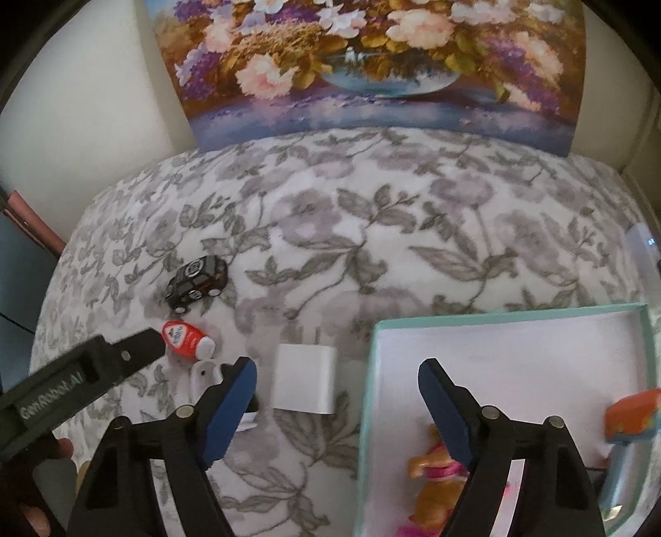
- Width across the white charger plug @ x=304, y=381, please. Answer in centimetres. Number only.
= 3.8
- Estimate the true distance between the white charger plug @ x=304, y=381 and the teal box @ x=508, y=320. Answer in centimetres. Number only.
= 13.6
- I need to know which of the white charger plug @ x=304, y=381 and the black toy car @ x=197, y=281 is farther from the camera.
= black toy car
